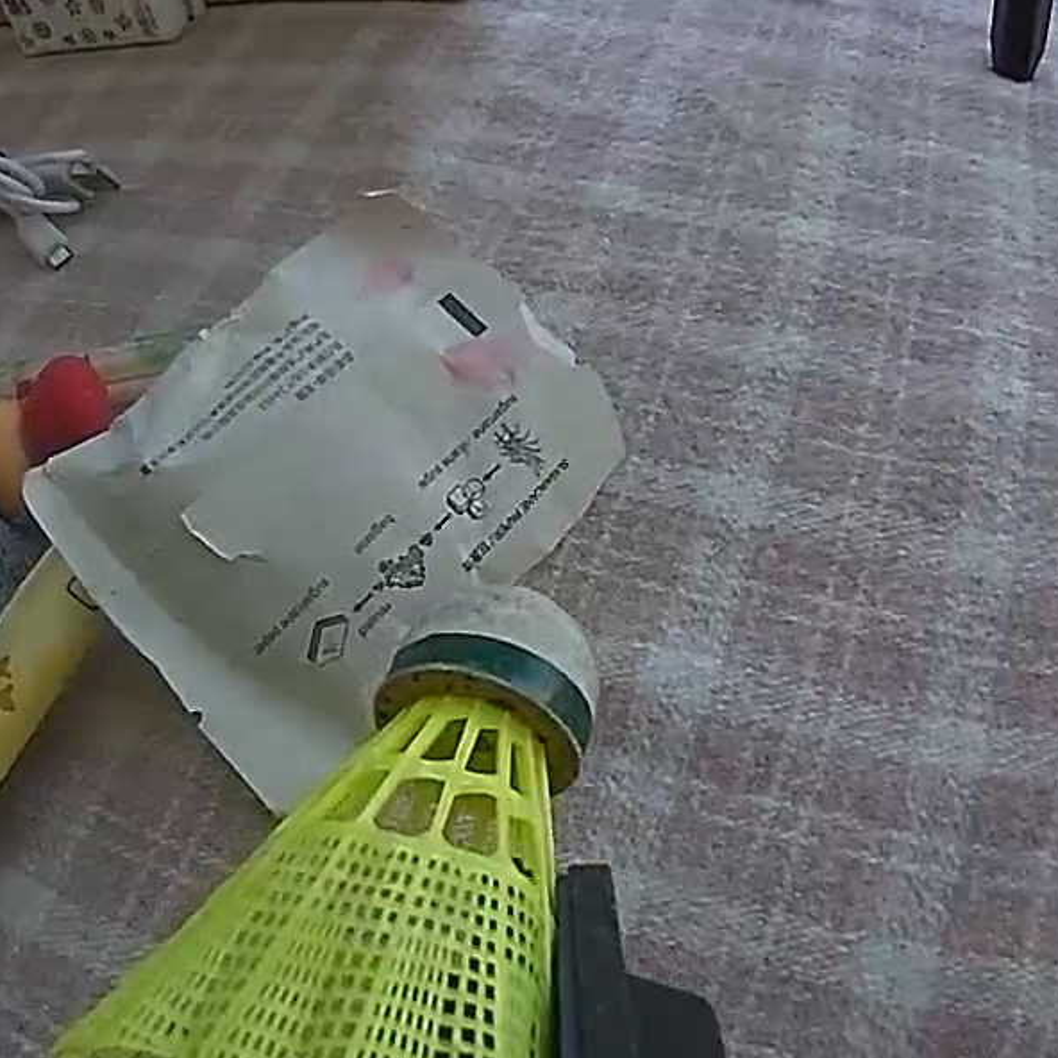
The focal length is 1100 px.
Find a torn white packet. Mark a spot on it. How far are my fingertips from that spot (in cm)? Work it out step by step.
Where the fingertips would meet: at (553, 908), depth ≈ 12.9 cm
Torn white packet: at (376, 435), depth ≈ 18.4 cm
Forward = object depth - fingertip depth = 18.4 - 12.9 = 5.5 cm
Right of the fingertips ≈ -3.0 cm
Down from the fingertips ≈ -6.5 cm
Distance = √(forward² + right² + down²) = √(5.5² + (-3.0)² + (-6.5)²) = 9.0 cm
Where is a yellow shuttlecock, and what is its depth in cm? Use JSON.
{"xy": [365, 958], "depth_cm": 8.9}
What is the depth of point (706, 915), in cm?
16.4
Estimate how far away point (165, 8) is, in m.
0.314
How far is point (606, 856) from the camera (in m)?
0.171
